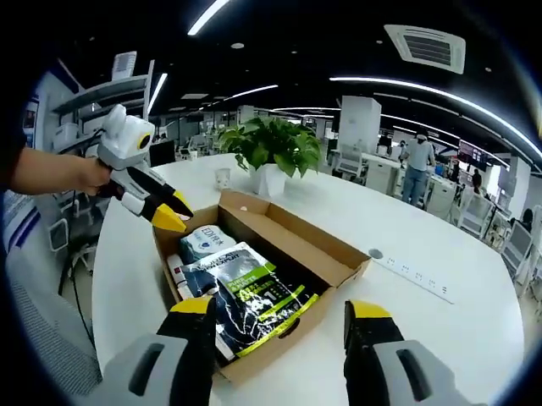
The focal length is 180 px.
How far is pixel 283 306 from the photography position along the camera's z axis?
0.615 ft

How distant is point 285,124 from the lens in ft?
1.817

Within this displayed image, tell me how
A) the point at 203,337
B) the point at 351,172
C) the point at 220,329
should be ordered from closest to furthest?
the point at 203,337, the point at 220,329, the point at 351,172

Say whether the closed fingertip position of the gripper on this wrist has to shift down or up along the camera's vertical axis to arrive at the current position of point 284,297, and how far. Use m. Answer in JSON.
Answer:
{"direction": "down", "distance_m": 0.040}

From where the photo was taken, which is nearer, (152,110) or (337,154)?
(337,154)

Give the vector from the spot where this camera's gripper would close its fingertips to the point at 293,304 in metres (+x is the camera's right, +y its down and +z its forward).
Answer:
(0.005, 0.046, 0.063)

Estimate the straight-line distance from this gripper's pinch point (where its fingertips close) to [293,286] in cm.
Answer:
9.4

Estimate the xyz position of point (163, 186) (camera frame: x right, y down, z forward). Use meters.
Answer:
(-0.179, -0.048, 0.231)

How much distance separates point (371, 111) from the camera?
12.628 ft

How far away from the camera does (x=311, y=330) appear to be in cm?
21.6

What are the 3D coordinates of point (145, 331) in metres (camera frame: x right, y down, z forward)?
(-0.203, 0.172, 0.171)

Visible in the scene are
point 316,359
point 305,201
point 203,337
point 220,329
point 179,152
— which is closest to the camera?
point 203,337

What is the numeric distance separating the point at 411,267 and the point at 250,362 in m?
0.412

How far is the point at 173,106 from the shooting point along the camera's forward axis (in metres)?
4.618

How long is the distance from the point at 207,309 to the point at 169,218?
6.08 inches

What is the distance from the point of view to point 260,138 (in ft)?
1.803

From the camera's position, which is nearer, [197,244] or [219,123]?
[197,244]

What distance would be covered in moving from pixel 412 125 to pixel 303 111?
3.765m

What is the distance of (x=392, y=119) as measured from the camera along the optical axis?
4.481 meters

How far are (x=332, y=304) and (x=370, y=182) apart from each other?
301.0 centimetres

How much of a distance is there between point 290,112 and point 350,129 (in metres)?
2.184

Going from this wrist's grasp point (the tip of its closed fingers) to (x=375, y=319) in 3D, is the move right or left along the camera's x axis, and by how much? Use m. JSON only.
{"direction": "right", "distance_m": 0.038}

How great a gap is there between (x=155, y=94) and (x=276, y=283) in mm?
5832

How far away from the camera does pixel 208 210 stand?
1.167 feet

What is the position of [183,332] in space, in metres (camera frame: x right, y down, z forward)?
(-0.045, 0.054, 0.062)

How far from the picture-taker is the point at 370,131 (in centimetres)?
410.0

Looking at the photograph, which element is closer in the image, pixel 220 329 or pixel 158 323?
pixel 220 329
